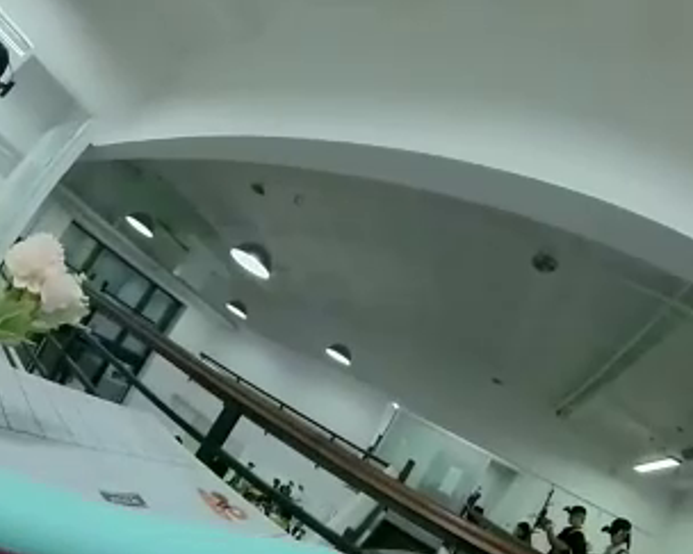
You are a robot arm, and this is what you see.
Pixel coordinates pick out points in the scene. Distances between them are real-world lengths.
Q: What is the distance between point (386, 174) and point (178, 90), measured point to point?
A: The straight-line distance between point (386, 174) and point (178, 90) is 256.5 centimetres.
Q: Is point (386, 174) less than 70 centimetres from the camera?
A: No.
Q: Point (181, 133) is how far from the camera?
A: In camera coordinates, point (181, 133) has a depth of 236.1 centimetres.
